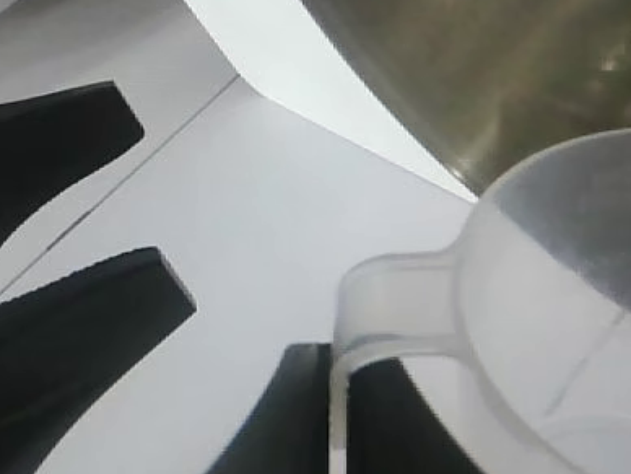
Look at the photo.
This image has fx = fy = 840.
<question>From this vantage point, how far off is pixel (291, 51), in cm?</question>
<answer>60.7 centimeters.</answer>
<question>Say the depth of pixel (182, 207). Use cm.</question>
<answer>70.3 centimeters.</answer>
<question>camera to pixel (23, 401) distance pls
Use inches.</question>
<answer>7.6 inches.</answer>
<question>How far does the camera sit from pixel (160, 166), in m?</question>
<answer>0.760 meters.</answer>
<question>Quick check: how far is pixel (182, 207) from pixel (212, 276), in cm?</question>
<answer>9.8 centimeters.</answer>
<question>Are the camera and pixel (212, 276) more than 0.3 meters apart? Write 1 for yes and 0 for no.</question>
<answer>1</answer>
